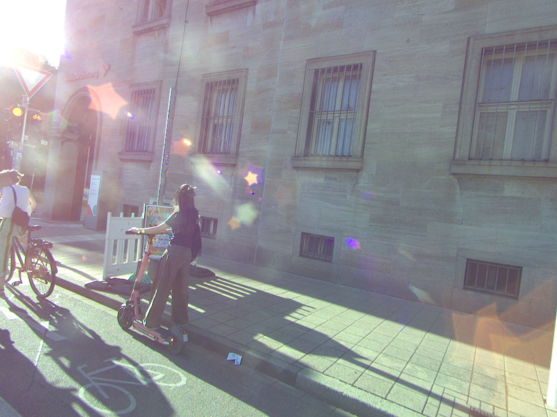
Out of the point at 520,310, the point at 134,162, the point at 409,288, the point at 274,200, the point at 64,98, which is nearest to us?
the point at 520,310

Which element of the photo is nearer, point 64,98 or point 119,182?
point 119,182

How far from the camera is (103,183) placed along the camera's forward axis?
452 inches

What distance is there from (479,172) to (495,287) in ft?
6.39

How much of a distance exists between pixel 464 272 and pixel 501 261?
0.59m

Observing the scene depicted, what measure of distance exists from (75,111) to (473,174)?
564 inches

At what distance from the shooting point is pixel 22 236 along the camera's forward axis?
488 cm

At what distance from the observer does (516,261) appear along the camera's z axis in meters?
5.56

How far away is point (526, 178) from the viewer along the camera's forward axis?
5.54 meters

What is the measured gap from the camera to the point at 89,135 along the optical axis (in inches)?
588

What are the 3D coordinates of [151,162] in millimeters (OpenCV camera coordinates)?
(-3898, -1348, 10709)

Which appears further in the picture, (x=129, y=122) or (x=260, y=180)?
(x=129, y=122)

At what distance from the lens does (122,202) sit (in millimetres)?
11374

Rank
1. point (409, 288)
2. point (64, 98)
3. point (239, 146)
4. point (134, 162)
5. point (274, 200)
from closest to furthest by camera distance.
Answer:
point (409, 288)
point (274, 200)
point (239, 146)
point (134, 162)
point (64, 98)

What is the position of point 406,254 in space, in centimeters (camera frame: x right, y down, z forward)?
(245, 85, 647)

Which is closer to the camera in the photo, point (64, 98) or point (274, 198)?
point (274, 198)

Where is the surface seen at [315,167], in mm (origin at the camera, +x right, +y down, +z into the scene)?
(818, -865, 7578)

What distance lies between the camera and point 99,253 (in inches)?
326

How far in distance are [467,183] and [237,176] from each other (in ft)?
17.2

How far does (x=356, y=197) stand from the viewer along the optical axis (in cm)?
713

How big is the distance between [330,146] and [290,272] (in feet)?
9.41

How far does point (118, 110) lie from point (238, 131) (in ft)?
18.0

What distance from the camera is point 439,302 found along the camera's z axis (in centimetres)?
609
